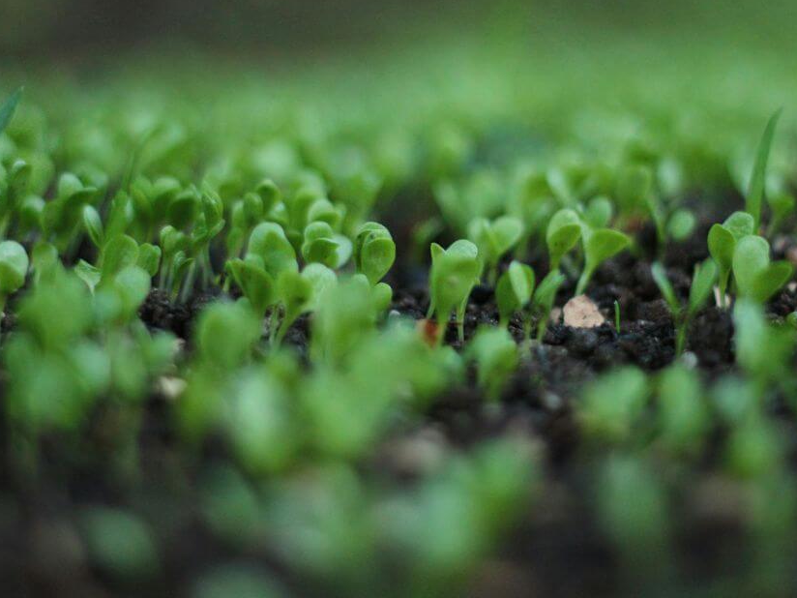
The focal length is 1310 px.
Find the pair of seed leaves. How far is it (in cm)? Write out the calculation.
Pixel: (746, 258)
Edge pixels: (719, 224), (772, 295)
Apparent span = √((772 − 719)² + (295 − 224)²) = 89 px
Actual span ≈ 1.4 cm
Distance from the camera = focal length × actual span ÷ apparent span = 1310 × 1.4 ÷ 89 = 20.6 cm
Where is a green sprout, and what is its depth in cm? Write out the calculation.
Pixel: (760, 172)
Edge pixels: (754, 225), (776, 111)
Apparent span = √((776 − 754)² + (225 − 111)²) = 116 px
Actual span ≈ 1.9 cm
Distance from the camera = focal length × actual span ÷ apparent span = 1310 × 1.9 ÷ 116 = 21.5 cm
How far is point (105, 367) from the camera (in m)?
0.172
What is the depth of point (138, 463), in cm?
16.9
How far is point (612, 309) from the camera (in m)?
0.226
